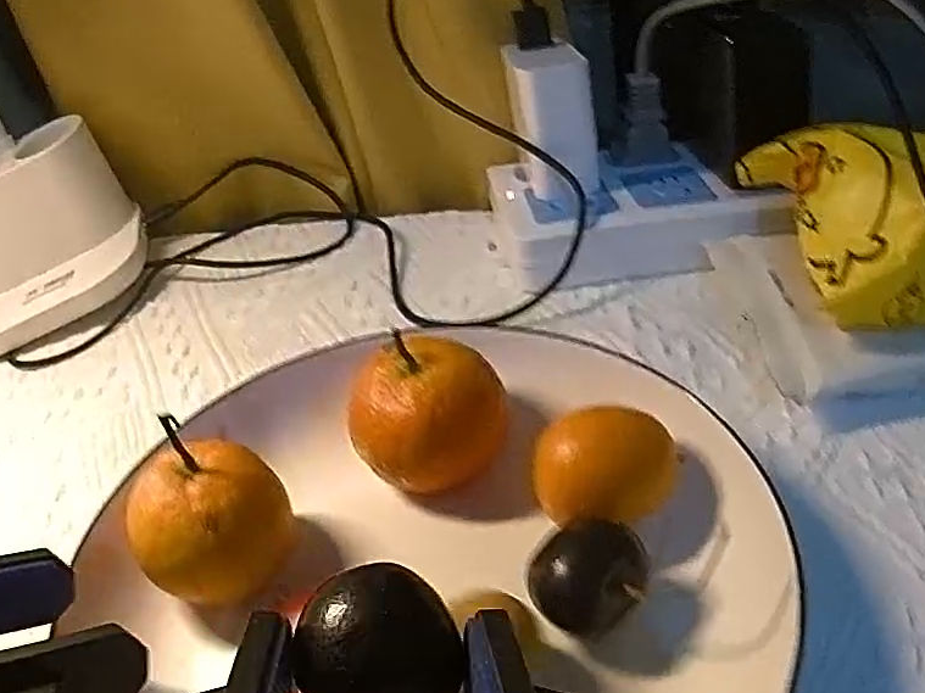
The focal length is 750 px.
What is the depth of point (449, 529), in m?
0.203
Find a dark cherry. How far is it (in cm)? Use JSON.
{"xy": [590, 580], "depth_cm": 15.8}
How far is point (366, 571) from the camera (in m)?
0.123
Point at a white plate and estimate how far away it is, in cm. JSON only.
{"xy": [726, 614], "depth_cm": 15.8}
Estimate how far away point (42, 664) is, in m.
0.126
